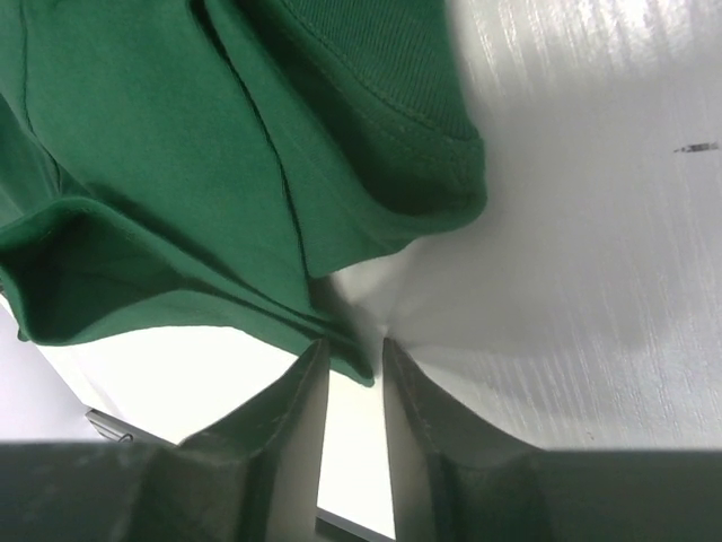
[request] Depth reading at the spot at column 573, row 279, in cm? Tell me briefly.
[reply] Around 11.1 cm.
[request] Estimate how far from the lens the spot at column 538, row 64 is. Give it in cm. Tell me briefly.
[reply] Somewhere near 8.8 cm.
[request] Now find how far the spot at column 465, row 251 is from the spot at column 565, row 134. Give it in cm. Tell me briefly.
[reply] Somewhere around 4.0 cm.
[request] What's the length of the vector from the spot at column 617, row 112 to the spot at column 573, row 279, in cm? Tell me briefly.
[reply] About 4.1 cm, straight-line.
